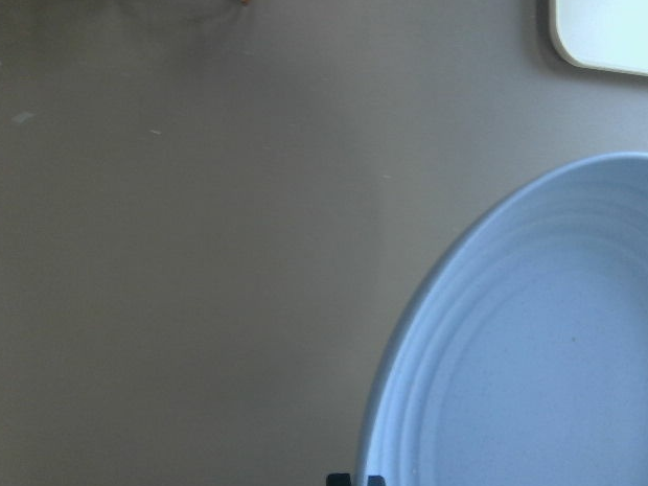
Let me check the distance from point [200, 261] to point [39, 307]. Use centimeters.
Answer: 9.8 cm
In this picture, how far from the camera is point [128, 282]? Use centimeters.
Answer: 30.6 cm
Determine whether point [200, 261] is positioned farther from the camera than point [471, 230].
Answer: yep
